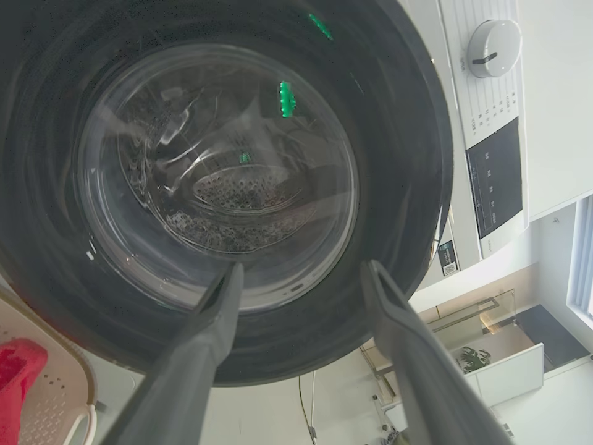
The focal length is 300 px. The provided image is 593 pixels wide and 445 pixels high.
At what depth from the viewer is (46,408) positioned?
361 millimetres

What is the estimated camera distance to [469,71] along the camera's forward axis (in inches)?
11.90

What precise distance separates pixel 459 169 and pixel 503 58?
0.117m

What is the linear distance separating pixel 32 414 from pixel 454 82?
628 millimetres

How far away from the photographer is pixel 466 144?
1.120ft

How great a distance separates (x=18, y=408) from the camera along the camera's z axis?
301mm

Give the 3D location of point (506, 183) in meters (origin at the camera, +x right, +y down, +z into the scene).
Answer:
(0.269, -0.050, 0.383)

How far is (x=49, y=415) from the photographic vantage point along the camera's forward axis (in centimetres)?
35.8

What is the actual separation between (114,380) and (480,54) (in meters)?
0.596

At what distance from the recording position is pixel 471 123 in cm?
33.2

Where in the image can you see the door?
[197, 173]

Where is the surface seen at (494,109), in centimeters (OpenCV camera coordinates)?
(21.8, -12.5, 33.1)

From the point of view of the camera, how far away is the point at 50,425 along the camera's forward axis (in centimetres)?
35.3

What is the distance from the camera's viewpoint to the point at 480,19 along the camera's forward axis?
280 mm
